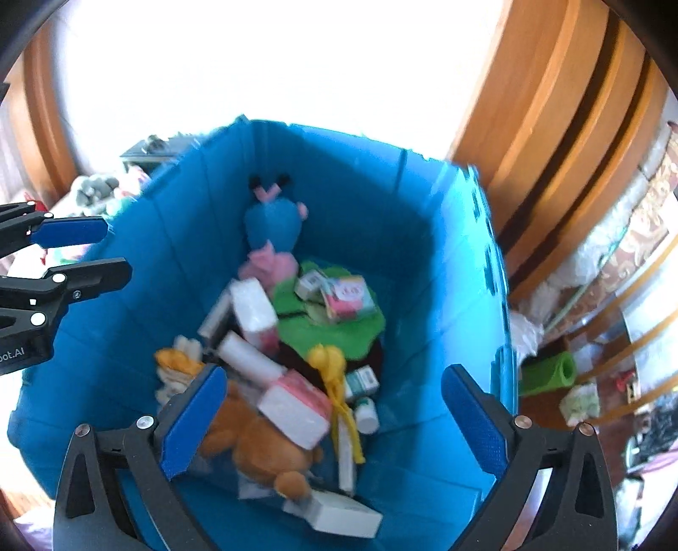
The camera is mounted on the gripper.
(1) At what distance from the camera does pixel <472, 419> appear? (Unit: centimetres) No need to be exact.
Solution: Around 8 cm.
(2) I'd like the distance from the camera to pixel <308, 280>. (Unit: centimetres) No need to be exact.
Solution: Around 45 cm.
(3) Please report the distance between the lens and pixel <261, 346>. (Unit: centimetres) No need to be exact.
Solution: Around 36 cm.
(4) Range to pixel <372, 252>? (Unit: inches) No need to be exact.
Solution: Around 20 in.
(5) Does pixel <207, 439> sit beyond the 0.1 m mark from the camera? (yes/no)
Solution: Yes.
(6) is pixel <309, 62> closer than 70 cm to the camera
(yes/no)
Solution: Yes.
